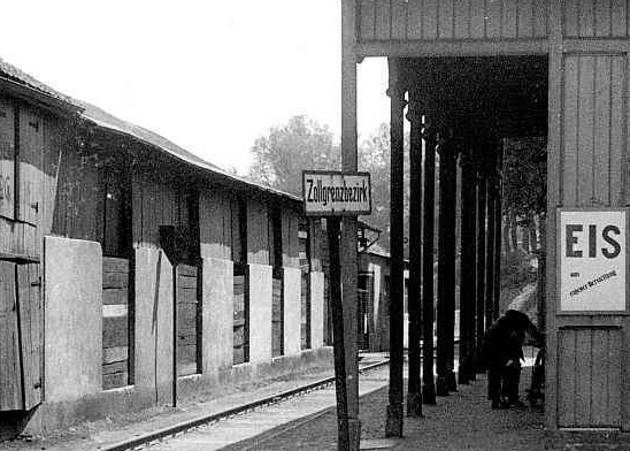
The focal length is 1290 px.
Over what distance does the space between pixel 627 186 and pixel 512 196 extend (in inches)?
1269

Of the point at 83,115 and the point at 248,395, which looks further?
the point at 248,395

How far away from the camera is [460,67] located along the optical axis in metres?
15.6

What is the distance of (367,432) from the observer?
590 inches

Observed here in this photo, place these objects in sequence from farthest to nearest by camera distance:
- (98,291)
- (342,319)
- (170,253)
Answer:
(170,253), (98,291), (342,319)

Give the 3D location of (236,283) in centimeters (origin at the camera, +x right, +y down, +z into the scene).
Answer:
(-151, 111, 2479)

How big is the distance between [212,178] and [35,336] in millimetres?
7585

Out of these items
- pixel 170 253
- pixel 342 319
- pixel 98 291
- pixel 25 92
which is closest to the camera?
pixel 342 319

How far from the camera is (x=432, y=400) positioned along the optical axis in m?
18.6

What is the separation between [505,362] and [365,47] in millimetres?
7698

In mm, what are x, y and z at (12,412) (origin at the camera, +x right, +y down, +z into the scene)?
(-3485, 2149, 14840)

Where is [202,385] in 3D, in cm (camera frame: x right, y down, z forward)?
(-194, 278, 2231)

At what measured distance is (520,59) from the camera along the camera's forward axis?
48.3 feet

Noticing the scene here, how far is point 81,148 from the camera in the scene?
17116 mm

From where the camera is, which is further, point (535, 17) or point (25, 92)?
point (25, 92)

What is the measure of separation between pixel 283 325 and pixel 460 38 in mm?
18204

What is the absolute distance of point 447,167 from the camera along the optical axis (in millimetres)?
20192

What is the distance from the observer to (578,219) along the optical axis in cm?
1104

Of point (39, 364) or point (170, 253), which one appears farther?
point (170, 253)

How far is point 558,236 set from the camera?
11096 millimetres

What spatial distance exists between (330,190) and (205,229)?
1201cm

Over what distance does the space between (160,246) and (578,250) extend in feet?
33.6

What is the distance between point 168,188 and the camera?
20.8 metres
